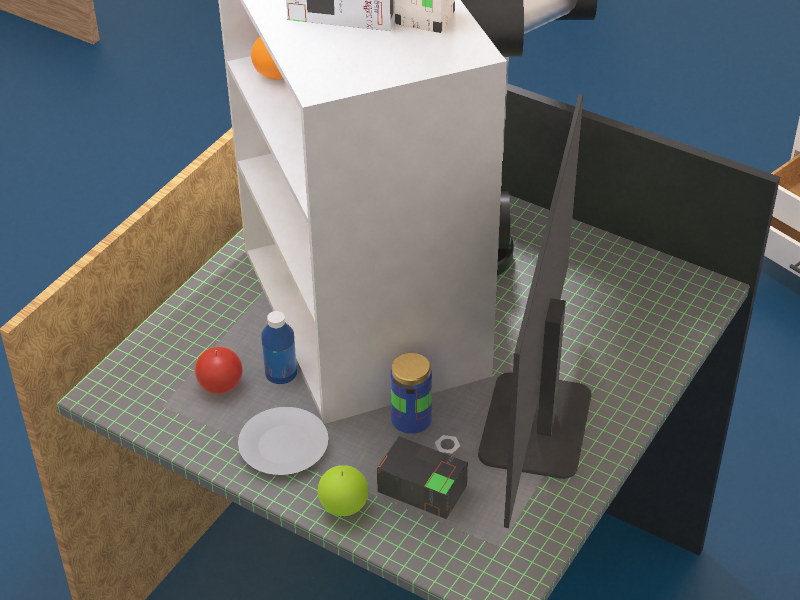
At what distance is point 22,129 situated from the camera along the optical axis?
464.5 cm

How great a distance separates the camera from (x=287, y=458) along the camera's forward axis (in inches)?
100.95

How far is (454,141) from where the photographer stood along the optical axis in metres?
2.307

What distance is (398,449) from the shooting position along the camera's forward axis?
250.1 centimetres

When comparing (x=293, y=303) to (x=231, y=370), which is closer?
(x=231, y=370)

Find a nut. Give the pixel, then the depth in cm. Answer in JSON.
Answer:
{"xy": [448, 443], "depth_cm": 257.9}

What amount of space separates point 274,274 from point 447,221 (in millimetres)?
576

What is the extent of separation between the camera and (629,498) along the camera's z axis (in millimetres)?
3456

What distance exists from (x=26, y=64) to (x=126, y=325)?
7.434 ft

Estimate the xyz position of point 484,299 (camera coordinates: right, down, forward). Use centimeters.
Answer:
(14.4, -0.1, 256.5)

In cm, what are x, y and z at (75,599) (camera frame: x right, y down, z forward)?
(-67.3, 62.1, 312.8)

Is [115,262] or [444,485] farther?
[115,262]

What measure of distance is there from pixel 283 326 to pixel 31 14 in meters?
2.822

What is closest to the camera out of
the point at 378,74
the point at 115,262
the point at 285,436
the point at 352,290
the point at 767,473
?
the point at 378,74

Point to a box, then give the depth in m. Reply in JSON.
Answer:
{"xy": [422, 477], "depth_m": 2.456}

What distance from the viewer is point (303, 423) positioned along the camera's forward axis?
102.94 inches

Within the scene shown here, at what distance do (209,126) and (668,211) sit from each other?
2.118m

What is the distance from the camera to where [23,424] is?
3.758 m

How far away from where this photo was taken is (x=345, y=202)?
2.308 meters
